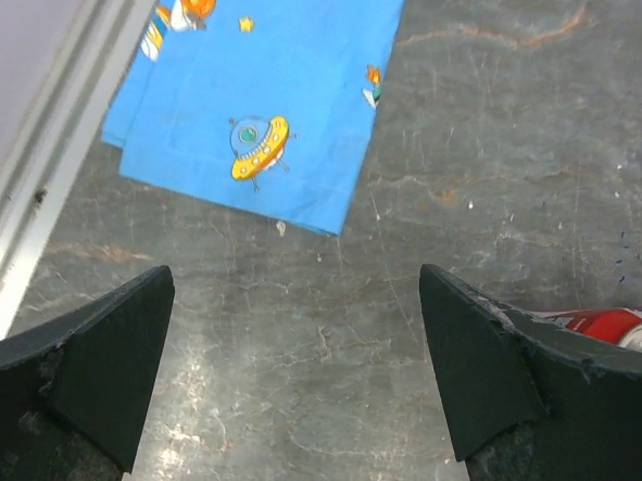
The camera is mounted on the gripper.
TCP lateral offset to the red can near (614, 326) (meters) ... right: 0.15
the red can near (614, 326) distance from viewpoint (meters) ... 0.20
